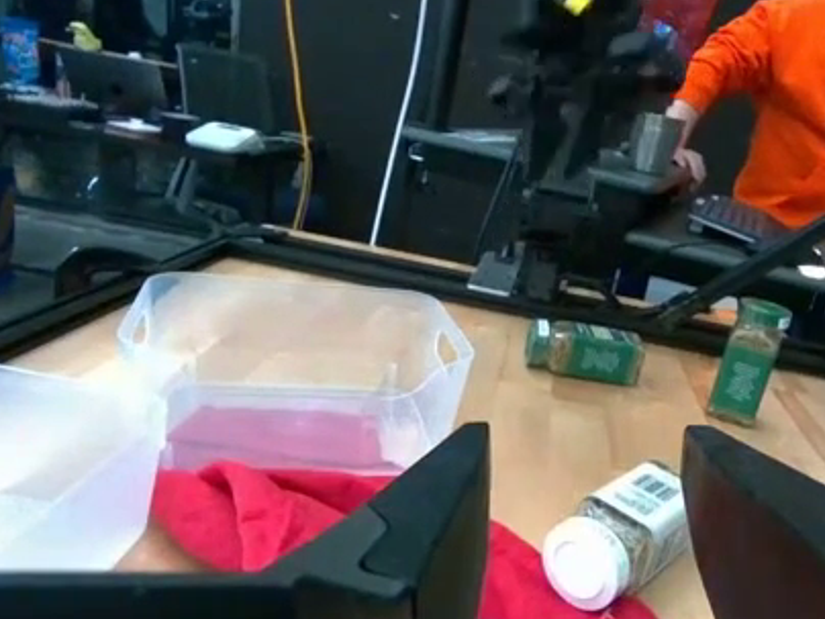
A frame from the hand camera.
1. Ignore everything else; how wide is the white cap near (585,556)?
About 4.5 cm.
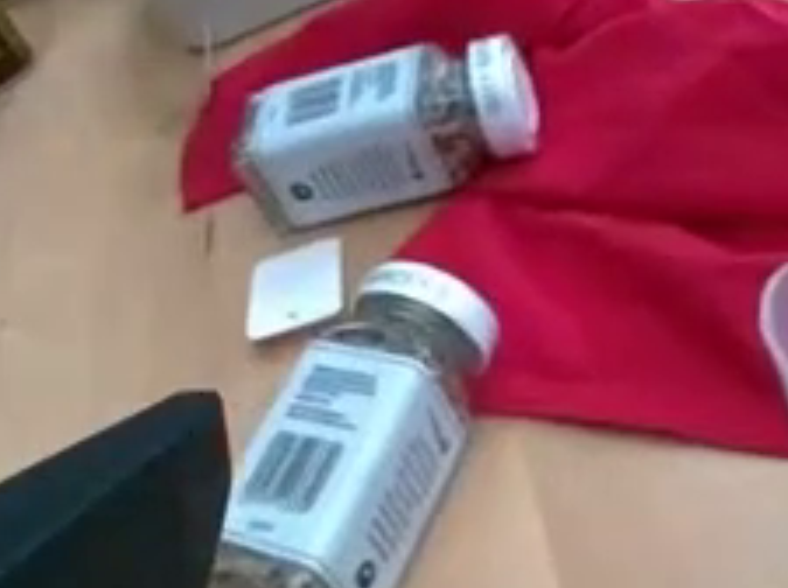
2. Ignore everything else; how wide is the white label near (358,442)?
About 5.3 cm.
